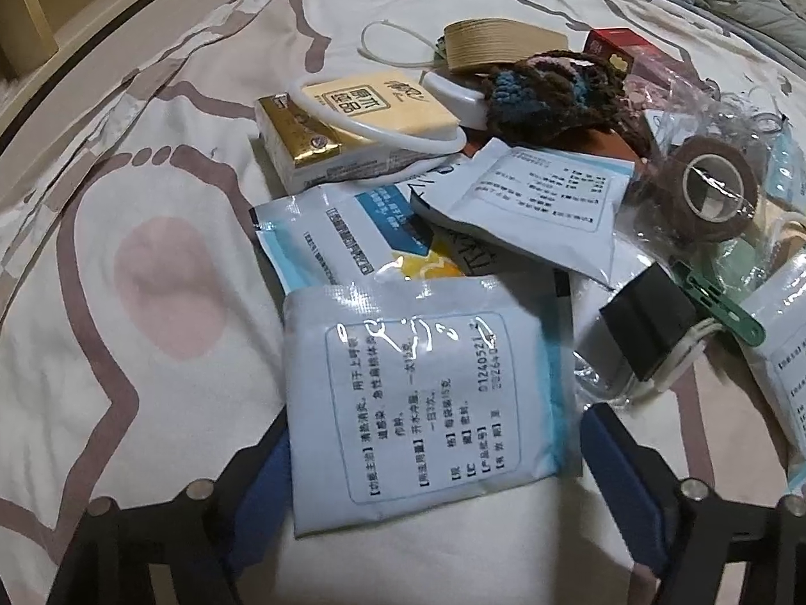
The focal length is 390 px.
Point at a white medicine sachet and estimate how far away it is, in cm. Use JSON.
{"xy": [424, 404], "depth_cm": 10.2}
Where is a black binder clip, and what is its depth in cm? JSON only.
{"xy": [646, 314], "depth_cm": 10.2}
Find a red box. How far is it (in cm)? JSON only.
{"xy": [616, 45], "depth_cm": 21.8}
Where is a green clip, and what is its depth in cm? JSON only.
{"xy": [719, 307], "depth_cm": 12.9}
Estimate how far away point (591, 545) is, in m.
0.100
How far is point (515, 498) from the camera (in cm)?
10.7
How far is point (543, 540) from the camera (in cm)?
10.1
